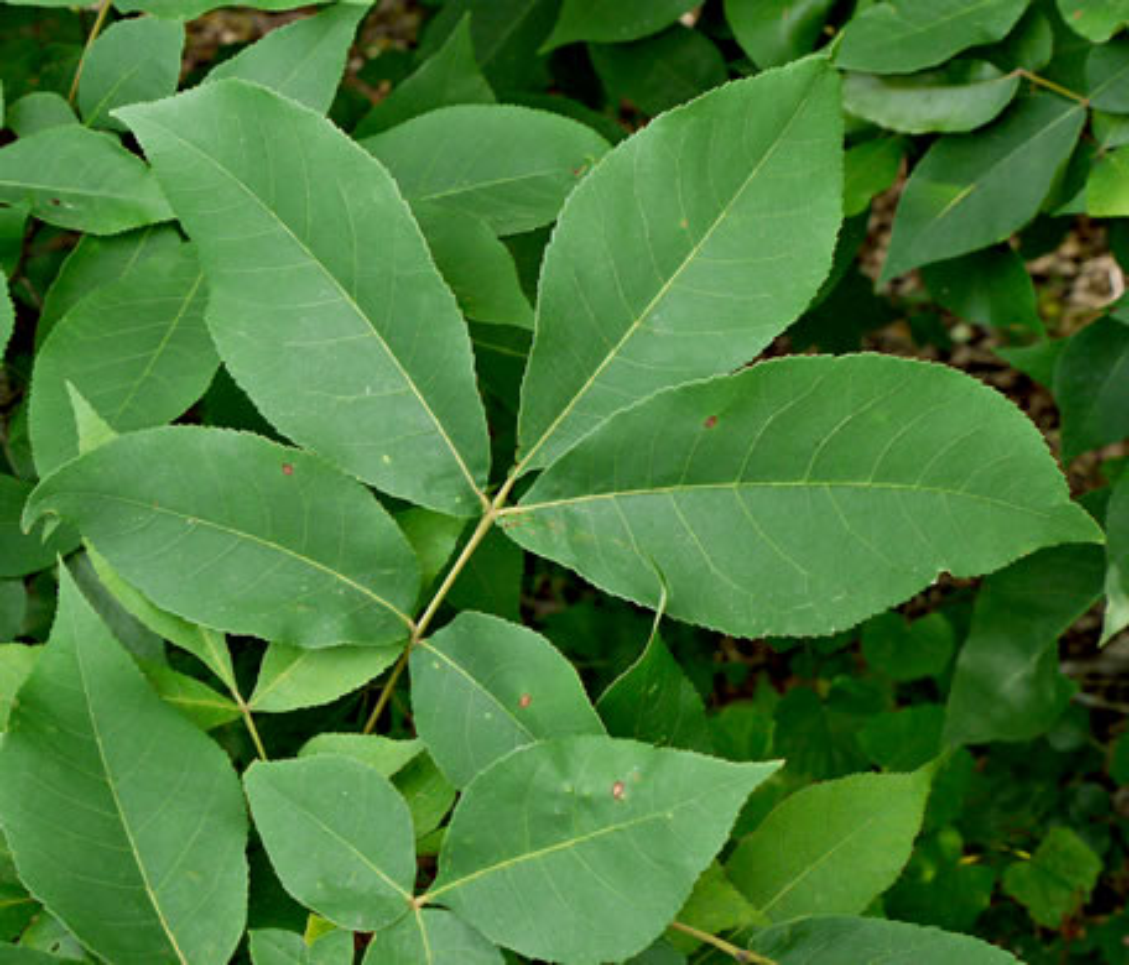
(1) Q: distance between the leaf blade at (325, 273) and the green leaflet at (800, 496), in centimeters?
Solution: 13.0
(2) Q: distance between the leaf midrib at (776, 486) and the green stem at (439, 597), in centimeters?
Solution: 9.0
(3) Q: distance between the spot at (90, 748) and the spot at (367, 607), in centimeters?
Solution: 7.6
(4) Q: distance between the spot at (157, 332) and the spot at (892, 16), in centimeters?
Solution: 26.0
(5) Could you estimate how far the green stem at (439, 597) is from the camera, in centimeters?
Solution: 48.8
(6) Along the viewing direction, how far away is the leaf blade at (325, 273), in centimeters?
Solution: 48.3
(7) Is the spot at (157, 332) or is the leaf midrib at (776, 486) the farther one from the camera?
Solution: spot at (157, 332)
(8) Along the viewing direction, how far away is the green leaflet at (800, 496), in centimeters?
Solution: 46.6
